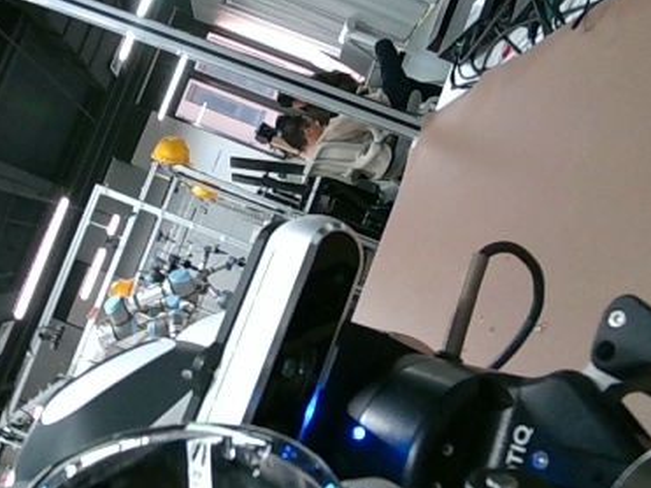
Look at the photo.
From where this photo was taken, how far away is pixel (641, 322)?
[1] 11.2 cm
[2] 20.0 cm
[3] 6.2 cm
2
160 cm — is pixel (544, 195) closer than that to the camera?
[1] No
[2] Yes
2
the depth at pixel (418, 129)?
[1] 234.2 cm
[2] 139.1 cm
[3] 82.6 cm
2
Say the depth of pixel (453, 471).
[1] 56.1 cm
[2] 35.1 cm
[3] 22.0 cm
3
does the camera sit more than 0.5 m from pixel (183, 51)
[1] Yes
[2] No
1
